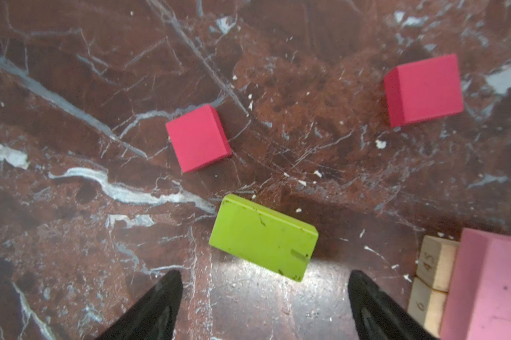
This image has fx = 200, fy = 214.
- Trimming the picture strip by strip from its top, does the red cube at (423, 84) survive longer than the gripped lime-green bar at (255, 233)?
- No.
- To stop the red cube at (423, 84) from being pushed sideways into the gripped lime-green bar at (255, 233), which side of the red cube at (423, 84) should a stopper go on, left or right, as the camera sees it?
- Left.
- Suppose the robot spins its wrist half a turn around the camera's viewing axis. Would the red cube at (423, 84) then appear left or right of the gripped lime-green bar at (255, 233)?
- Left.
